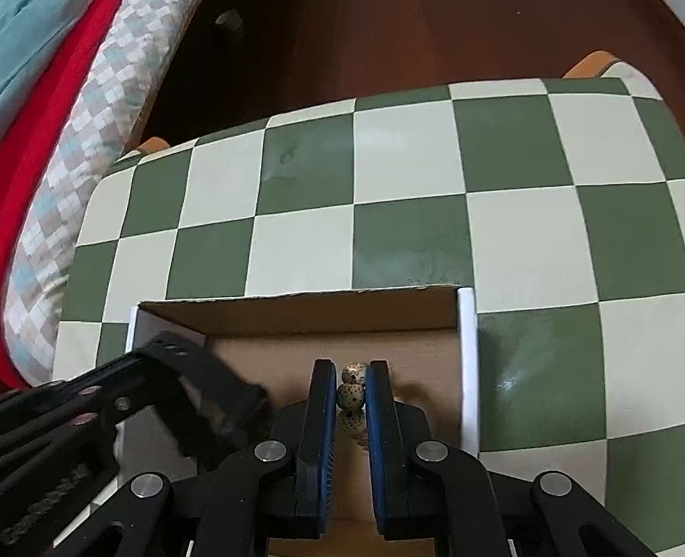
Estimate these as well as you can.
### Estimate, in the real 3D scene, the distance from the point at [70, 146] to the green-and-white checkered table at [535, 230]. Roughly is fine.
Close to 52 cm.

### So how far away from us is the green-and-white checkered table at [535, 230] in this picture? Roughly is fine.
The green-and-white checkered table at [535, 230] sits about 23 cm away.

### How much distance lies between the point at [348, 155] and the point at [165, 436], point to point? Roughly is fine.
Straight line: 23 cm.

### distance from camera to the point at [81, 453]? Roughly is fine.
It's roughly 8 cm from the lens.

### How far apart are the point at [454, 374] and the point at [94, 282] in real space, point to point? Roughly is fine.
They're about 32 cm apart.

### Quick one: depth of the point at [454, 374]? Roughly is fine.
Somewhere near 21 cm.

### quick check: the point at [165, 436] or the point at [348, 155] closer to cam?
The point at [165, 436] sits closer.

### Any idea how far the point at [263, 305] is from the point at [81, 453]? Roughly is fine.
approx 12 cm

